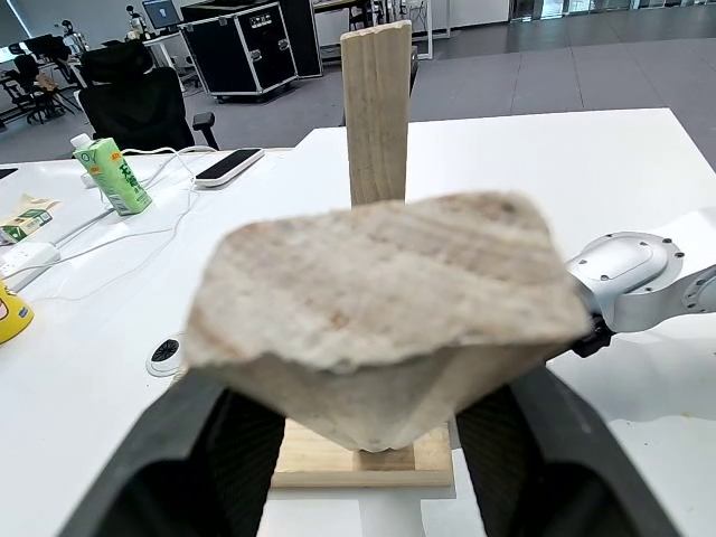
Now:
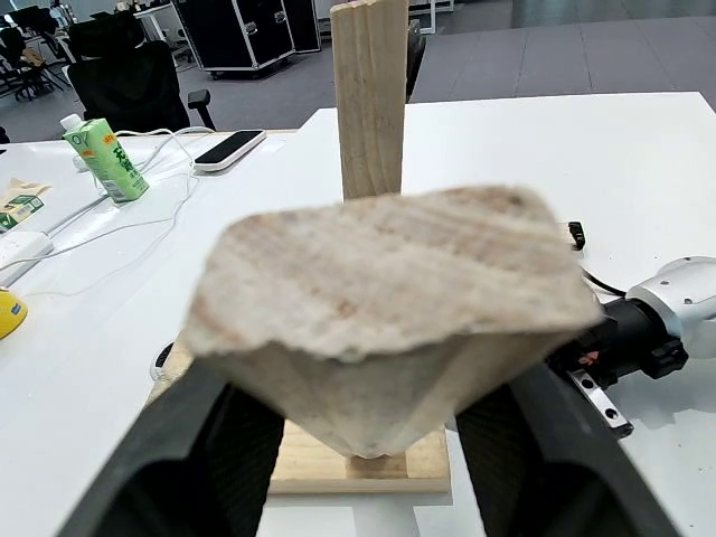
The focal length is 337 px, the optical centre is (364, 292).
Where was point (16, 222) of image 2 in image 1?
[25, 234]
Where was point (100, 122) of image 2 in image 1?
[107, 141]
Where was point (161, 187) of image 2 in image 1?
[163, 201]
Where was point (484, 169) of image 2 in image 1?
[466, 181]
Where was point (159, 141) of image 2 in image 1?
[163, 159]
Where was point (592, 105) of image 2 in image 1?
[569, 122]
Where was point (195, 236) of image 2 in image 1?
[193, 245]
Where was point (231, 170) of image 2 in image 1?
[229, 185]
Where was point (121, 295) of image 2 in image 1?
[122, 299]
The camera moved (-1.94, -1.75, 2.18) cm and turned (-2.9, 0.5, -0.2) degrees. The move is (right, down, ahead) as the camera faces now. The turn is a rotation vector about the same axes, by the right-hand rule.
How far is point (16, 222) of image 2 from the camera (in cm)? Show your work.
Match in image 1: (25, 234)
Lens distortion: small
Corrected for the turn = (25, 234) rotated by (2.9, -0.5, 0.2) degrees = (16, 214)
Shift in y = 214 - 222 = -8 px, too small to triangulate
Estimated depth ≈ 58.3 cm
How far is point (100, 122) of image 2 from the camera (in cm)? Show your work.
Match in image 1: (107, 141)
Lens distortion: small
Corrected for the turn = (107, 141) rotated by (2.9, -0.5, 0.2) degrees = (96, 118)
Shift in x = 96 - 100 = -4 px, too small to triangulate
Estimated depth ≈ 53.9 cm
